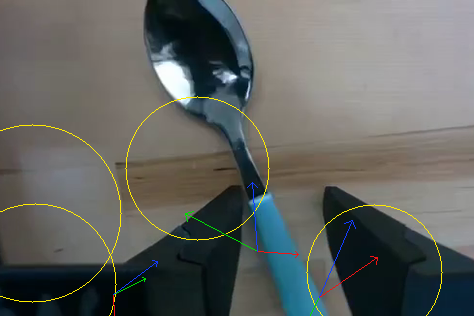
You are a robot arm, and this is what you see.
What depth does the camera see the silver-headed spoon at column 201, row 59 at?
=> 9.3 centimetres
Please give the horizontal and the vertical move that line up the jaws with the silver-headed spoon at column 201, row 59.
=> 2.6 centimetres to the left, then 4.7 centimetres up
